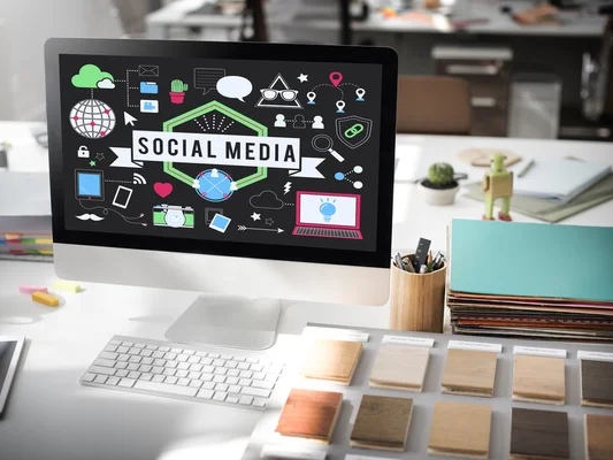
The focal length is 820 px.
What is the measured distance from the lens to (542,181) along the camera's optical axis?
6.82 ft

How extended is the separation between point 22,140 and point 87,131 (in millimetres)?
1165

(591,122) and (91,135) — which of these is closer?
(91,135)

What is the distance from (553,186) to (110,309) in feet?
3.69

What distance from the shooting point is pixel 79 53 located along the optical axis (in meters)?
1.36

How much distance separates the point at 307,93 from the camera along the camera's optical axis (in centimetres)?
129

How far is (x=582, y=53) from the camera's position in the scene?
5647mm

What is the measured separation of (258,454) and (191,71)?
61 centimetres

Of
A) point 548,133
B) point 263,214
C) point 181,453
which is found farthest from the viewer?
point 548,133

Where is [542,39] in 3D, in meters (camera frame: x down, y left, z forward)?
(-1.31, -1.62, 5.64)

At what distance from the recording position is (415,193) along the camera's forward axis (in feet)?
6.85

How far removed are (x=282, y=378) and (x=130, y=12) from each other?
477 centimetres

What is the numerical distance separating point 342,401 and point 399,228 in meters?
0.77

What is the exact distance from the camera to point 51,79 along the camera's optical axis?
1.38 metres

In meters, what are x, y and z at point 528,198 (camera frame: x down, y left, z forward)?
(-0.08, -0.54, 2.01)

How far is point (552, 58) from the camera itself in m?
5.68

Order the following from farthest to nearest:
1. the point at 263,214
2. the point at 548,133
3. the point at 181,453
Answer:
the point at 548,133, the point at 263,214, the point at 181,453

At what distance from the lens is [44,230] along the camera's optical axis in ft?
5.65

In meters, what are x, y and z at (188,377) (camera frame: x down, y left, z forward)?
(0.23, 0.19, 1.29)

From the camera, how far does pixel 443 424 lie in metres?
1.10

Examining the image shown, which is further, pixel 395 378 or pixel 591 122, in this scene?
pixel 591 122

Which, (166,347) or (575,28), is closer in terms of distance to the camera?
(166,347)

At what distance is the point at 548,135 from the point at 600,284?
354 cm
